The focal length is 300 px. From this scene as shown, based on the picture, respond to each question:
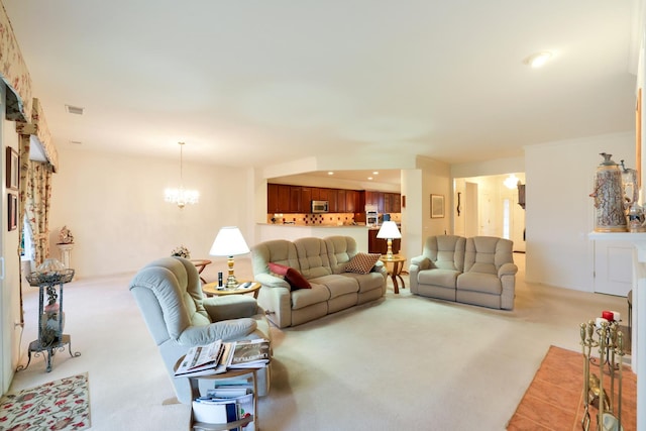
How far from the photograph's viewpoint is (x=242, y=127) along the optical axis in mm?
4414

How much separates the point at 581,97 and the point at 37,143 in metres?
6.62

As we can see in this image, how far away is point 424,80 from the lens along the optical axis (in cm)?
286

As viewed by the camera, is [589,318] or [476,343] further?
[589,318]

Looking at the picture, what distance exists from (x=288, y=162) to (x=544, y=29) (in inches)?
232

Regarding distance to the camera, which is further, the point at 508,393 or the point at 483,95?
the point at 483,95

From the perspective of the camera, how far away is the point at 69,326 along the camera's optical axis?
3666 millimetres

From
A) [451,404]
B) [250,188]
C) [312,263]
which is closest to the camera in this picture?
[451,404]

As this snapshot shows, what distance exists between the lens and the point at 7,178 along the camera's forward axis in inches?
96.4

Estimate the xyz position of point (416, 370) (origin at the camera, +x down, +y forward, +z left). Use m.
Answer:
(1.34, 2.62, -0.80)

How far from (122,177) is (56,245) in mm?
1786

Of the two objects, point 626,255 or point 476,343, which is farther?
point 626,255

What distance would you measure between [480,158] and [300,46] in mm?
5858

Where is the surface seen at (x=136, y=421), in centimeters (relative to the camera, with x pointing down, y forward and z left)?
(137, 202, 124)

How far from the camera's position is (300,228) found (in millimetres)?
7055

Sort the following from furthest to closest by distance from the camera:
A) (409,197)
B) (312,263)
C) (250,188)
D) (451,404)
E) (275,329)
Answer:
1. (250,188)
2. (409,197)
3. (312,263)
4. (275,329)
5. (451,404)

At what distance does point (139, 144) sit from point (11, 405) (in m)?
4.39

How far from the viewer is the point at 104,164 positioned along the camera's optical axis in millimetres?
6402

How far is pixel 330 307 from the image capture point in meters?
3.94

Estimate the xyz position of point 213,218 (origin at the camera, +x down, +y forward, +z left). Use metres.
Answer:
(0.08, 7.95, 2.86)

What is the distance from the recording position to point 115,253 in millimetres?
6551

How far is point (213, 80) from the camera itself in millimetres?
2861

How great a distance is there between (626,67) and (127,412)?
477 centimetres
